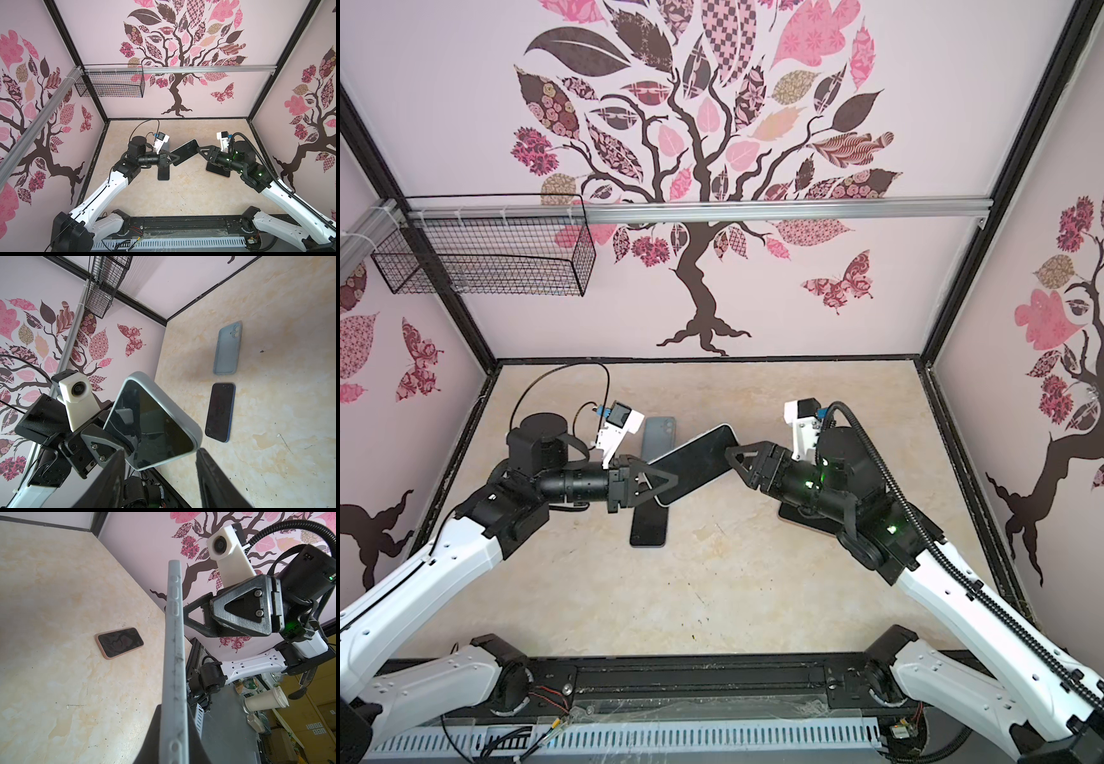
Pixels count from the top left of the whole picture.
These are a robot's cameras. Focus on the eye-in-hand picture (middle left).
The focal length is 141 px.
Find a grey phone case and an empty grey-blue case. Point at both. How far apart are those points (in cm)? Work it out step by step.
Grey phone case: pixel (173, 411), depth ≈ 9.9 cm
Empty grey-blue case: pixel (227, 349), depth ≈ 43.4 cm
Gap across the image ≈ 21.9 cm
Depth gap = 43.4 - 9.9 = 33.5 cm
Total distance = √(gap across the image² + depth gap²) = √(21.9² + 33.5²) = 40.0 cm
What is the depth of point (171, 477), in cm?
48.7
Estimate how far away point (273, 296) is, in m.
0.36
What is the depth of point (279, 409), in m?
0.29
